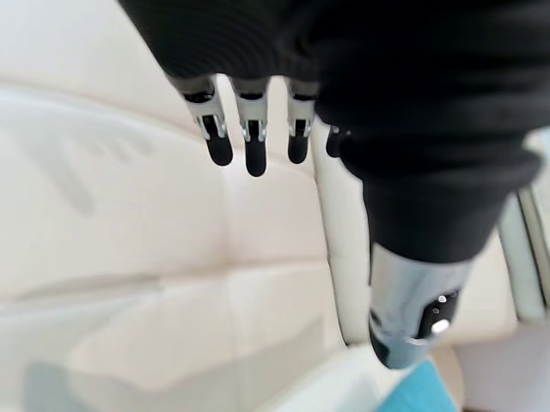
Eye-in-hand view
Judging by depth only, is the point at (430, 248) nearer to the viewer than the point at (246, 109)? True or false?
true
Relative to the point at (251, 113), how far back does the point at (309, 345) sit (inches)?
about 11.4 inches
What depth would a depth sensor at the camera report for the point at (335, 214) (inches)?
about 22.6 inches
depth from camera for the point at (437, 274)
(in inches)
about 2.8 inches
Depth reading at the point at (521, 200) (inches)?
about 21.4 inches
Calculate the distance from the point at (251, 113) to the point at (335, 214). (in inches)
about 17.7 inches
